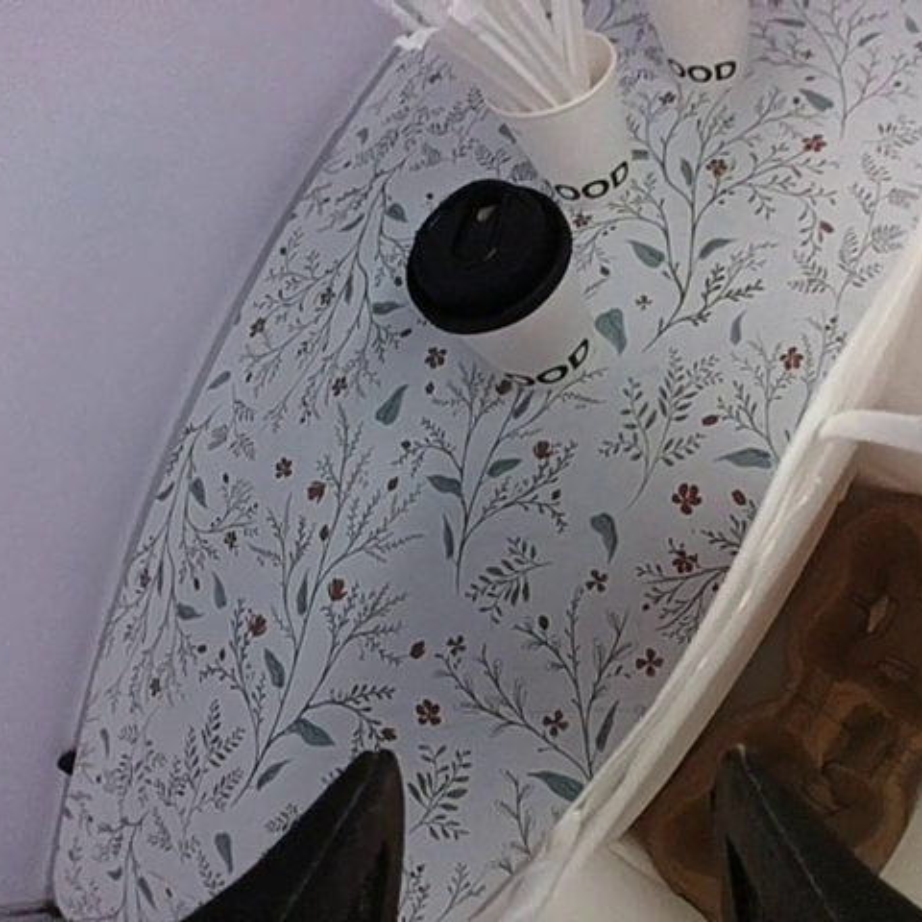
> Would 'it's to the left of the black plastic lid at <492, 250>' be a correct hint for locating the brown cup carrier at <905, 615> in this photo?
no
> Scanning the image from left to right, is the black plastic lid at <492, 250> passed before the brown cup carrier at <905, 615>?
yes
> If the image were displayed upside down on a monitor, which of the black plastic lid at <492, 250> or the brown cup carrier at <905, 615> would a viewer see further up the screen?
the brown cup carrier
